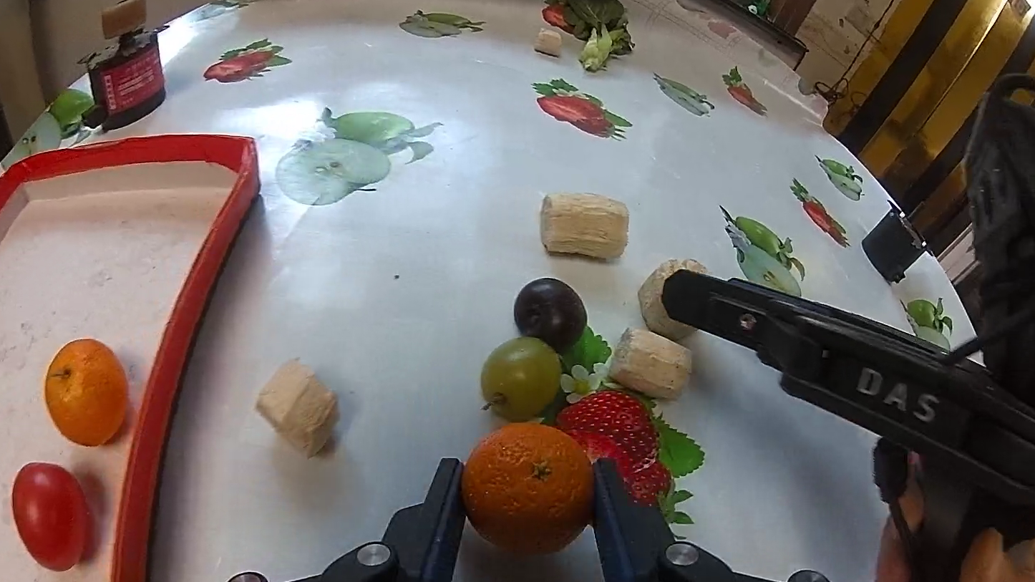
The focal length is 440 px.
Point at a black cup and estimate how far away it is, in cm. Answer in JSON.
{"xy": [891, 246], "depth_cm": 32.2}
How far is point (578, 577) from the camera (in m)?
0.130
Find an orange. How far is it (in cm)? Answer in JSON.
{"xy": [527, 485], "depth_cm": 10.3}
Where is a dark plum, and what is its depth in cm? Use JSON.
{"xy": [549, 315], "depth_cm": 15.5}
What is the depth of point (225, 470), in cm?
11.3
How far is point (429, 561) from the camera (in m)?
0.079
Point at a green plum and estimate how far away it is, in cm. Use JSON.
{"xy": [522, 376], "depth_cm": 13.9}
